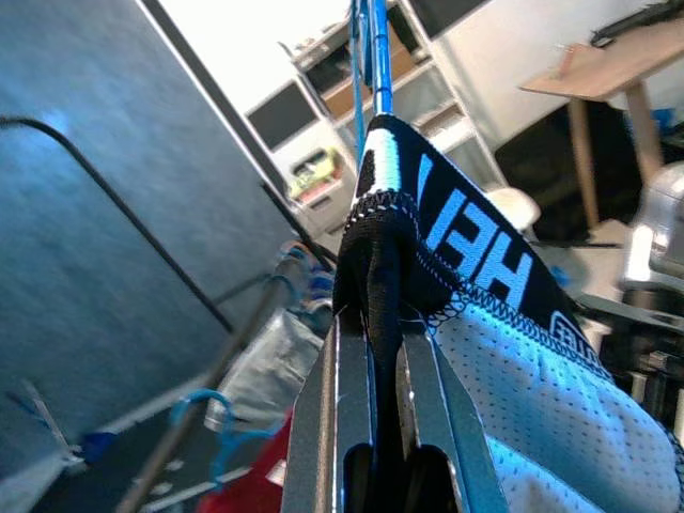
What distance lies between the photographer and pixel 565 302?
17.2 cm

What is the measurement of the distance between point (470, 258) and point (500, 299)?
0.02 meters

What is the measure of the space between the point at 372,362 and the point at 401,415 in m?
0.01

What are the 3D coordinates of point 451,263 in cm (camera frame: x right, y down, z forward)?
(3.1, 0.3, 12.8)

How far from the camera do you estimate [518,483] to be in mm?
103

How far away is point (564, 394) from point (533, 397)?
0.01 meters

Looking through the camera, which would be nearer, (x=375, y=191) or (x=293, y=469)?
(x=293, y=469)

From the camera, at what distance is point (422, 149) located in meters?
0.13

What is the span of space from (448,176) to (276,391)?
1.955 feet

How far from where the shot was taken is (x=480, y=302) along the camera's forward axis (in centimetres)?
12.7

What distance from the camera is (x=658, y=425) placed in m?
0.15

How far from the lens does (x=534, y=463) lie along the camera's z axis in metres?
0.12

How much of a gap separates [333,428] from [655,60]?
4.204ft

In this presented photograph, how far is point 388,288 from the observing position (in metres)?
0.08

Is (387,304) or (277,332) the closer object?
(387,304)

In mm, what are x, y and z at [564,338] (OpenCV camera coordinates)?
(79, 30, 155)

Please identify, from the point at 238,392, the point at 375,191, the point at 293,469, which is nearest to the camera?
the point at 293,469

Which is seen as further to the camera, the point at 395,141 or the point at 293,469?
the point at 395,141

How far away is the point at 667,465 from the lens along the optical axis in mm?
147

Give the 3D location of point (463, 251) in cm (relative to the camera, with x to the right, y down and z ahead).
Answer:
(3.6, -0.1, 13.4)

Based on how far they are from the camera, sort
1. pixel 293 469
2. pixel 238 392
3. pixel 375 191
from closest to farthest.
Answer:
pixel 293 469 → pixel 375 191 → pixel 238 392

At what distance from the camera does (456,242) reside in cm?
13.3
